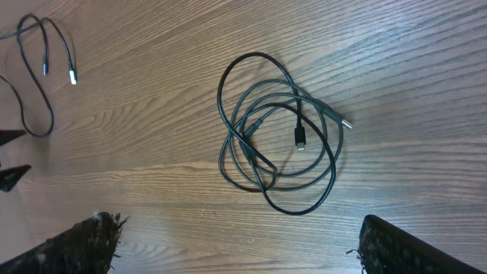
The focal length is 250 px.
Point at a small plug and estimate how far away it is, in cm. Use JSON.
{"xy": [300, 133], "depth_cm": 30.5}
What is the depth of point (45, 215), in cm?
70.4
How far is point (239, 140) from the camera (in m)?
0.36
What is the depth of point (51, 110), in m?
0.59
